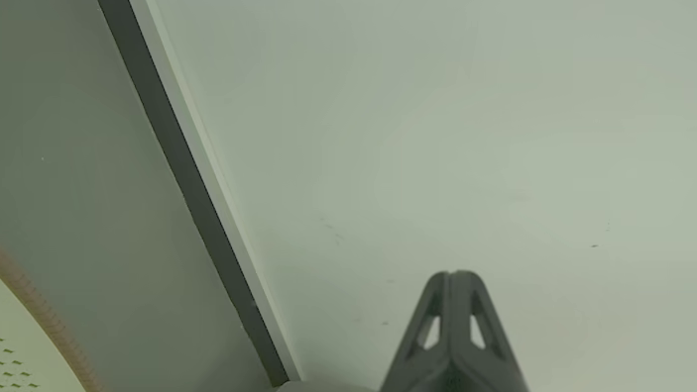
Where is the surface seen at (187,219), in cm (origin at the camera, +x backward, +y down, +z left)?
(-79.0, 3.8, 23.9)

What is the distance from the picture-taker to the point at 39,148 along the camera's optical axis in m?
0.595

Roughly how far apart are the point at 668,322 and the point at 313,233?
0.556m

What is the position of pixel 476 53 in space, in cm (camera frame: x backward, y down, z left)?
(-57.0, -16.7, -15.1)

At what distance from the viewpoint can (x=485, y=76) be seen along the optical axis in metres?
0.578

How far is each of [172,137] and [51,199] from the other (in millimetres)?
166

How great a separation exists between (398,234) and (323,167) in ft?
0.447

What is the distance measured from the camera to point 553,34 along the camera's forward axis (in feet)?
1.776

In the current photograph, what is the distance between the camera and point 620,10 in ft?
1.685

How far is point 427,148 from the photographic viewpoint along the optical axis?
2.064ft

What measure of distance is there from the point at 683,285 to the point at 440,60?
1.552ft

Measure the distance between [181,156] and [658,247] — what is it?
2.209 feet

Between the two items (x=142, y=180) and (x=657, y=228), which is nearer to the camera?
(x=657, y=228)

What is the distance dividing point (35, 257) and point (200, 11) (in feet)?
1.077

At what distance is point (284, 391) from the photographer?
85.6cm

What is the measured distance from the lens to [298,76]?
0.629 meters

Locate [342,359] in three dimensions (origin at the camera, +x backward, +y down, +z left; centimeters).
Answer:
(-80.9, 27.9, 1.1)

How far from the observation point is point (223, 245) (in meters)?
0.765

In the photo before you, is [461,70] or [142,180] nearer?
[461,70]

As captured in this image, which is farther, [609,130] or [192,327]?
[192,327]

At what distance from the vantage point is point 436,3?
0.561m
